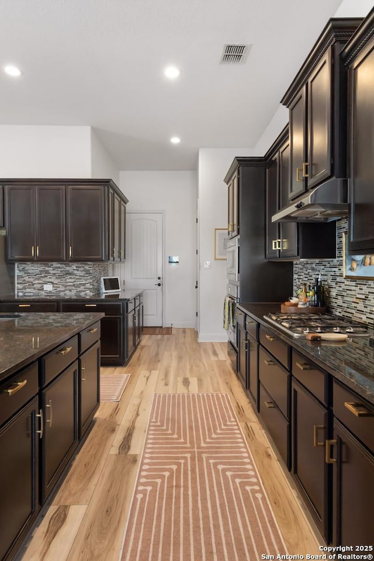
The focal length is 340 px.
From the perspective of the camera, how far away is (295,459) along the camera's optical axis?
1832mm

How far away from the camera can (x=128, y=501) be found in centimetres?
183

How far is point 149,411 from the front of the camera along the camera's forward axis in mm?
3021

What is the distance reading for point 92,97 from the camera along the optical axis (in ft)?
13.0

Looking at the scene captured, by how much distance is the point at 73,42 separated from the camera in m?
3.00

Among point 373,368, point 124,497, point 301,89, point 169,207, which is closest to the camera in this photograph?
point 373,368

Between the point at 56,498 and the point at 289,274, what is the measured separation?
300cm

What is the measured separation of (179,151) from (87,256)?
2549 mm

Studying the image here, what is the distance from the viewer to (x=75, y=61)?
10.7ft

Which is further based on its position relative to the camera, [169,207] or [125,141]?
[169,207]

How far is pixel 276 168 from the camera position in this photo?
3.44 meters

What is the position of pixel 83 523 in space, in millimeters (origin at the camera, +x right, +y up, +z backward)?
(-512, -1198, -1670)

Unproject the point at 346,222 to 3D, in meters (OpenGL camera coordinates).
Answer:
(1.20, 0.44, -2.54)

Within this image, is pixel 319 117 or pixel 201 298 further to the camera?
pixel 201 298

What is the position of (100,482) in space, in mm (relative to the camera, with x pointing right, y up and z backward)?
(-514, -1197, -2006)

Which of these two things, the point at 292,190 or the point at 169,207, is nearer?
the point at 292,190

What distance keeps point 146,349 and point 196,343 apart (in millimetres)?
880

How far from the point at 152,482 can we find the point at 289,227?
228 centimetres

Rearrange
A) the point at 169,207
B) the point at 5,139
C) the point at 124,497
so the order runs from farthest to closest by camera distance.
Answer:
the point at 169,207
the point at 5,139
the point at 124,497

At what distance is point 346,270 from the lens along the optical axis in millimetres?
2443

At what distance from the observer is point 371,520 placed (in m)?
1.06

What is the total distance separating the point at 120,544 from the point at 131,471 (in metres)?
0.58

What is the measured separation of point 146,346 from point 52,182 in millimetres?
2803
